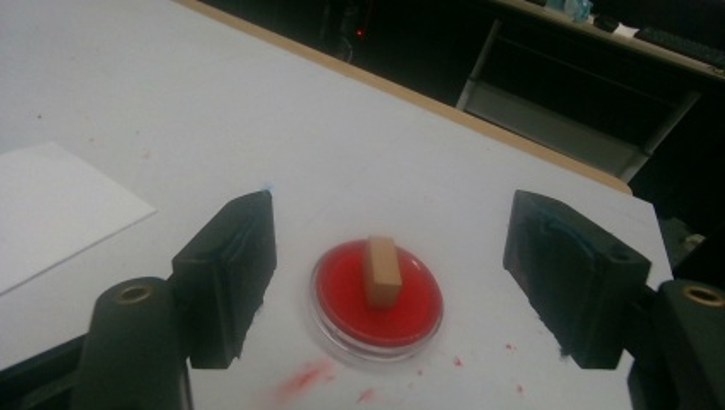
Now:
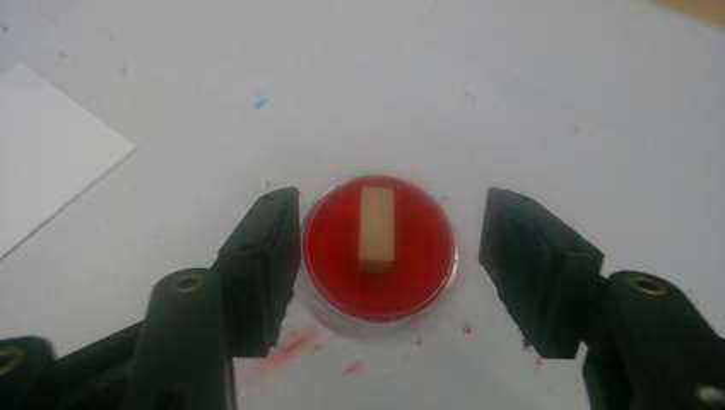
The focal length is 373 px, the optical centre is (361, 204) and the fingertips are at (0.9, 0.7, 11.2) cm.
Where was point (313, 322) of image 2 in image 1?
[324, 355]
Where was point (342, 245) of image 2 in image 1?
[350, 286]
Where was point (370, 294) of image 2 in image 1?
[378, 324]
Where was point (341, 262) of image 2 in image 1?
[351, 298]
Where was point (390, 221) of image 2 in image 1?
[395, 257]
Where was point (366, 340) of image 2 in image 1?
[374, 371]
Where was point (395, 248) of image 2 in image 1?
[402, 279]
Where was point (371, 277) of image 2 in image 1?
[379, 310]
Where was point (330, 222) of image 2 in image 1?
[337, 269]
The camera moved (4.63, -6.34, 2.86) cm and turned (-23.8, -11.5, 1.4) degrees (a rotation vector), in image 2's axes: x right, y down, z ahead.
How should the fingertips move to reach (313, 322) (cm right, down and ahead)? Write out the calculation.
In image 1: (324, 355)
Lens distortion: small
With the camera's turn undone = (324, 355) rotated by (23.8, 11.5, -1.4) degrees = (402, 192)
Parallax in y = 192 - 322 = -130 px
Pixels from centre = 192 - 204 = -12 px
Depth = (focal length * move down - pixels from centre * move ahead) / parallax = (373 * (-6.34) - (-12) * 2.86) / (-130) = (-2364.82 - (-34.32)) / (-130) = -2330.5 / (-130) = 17.9 cm
Right of the camera = (x - centre x) * depth / focal length = (313 - 361) * 17.9 / 373 = -2.3 cm
Down from the camera = (y - centre y) * depth / focal length = (322 - 204) * 17.9 / 373 = 5.7 cm
From the fingertips = (right, down, depth) - fingertips = (-2.3, 5.7, 17.9) - (0.9, 0.7, 11.2) = (-3.2, 5.0, 6.7) cm
Between the fingers? no
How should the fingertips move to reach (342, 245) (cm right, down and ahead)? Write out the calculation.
In image 1: (350, 286)
Lens distortion: small
With the camera's turn undone = (350, 286) rotated by (23.8, 11.5, -1.4) degrees = (427, 128)
Parallax in y = 128 - 245 = -117 px
Pixels from centre = 128 - 204 = -76 px
Depth = (focal length * move down - pixels from centre * move ahead) / parallax = (373 * (-6.34) - (-76) * 2.86) / (-117) = (-2364.82 - (-217.36)) / (-117) = -2147.46 / (-117) = 18.4 cm
Right of the camera = (x - centre x) * depth / focal length = (342 - 361) * 18.4 / 373 = -0.9 cm
Down from the camera = (y - centre y) * depth / focal length = (245 - 204) * 18.4 / 373 = 2.0 cm
From the fingertips = (right, down, depth) - fingertips = (-0.9, 2.0, 18.4) - (0.9, 0.7, 11.2) = (-1.8, 1.3, 7.2) cm
Between the fingers? no
